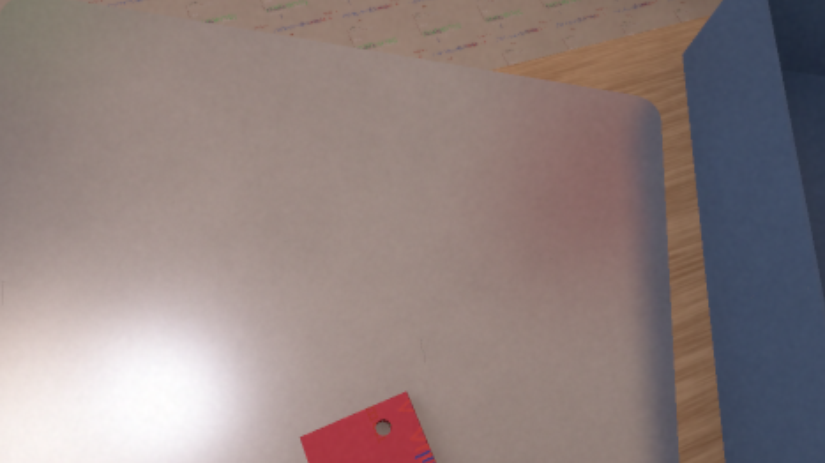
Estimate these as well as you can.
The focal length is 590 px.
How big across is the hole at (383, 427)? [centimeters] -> 0.6
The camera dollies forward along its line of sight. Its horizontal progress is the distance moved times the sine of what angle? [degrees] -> 24
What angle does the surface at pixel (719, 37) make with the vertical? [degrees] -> 0
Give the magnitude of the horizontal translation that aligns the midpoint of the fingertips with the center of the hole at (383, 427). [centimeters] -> 2.7
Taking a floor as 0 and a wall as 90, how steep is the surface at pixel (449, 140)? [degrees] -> 0
